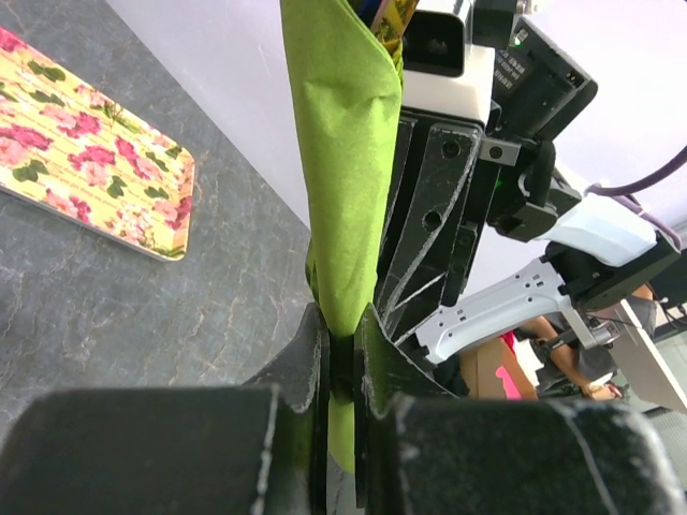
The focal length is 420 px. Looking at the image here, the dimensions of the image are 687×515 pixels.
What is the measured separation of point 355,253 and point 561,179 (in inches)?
11.55

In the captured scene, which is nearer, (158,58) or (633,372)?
(158,58)

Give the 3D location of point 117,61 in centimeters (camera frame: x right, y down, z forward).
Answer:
(-34.4, -29.2, 61.6)

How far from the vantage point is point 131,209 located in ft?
1.587

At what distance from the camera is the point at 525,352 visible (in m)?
1.445

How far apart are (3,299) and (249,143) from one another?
1.735 ft

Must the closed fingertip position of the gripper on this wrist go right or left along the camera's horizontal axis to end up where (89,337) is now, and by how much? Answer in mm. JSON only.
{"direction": "left", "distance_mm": 231}

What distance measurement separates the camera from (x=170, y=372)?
420 mm

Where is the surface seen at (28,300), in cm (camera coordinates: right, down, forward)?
(-26.9, 3.5, 34.9)

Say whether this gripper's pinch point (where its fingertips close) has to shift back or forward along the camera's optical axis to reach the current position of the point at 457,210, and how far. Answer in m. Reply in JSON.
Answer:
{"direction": "forward", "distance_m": 0.055}

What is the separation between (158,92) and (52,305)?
1.391 feet

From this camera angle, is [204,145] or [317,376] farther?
[204,145]

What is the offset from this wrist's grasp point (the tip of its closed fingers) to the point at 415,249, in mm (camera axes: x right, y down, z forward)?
(31, -23, 41)

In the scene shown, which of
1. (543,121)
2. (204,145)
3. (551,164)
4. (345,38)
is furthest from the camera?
(204,145)

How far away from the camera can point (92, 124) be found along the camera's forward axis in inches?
19.84

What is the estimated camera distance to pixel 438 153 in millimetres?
187

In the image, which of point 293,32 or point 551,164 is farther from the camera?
point 551,164

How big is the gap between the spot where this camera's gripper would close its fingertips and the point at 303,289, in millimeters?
557

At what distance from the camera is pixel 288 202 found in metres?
0.832

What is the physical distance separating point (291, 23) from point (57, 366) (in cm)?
36.8

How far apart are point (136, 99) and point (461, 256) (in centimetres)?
57.9

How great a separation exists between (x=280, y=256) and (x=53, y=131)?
34.8 cm

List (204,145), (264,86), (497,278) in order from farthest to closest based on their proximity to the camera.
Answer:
(497,278), (264,86), (204,145)

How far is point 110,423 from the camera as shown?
1.31 inches

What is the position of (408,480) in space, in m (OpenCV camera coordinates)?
(0.004, 0.016, 0.031)

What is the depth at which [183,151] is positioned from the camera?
0.608 metres

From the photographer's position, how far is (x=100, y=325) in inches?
15.24
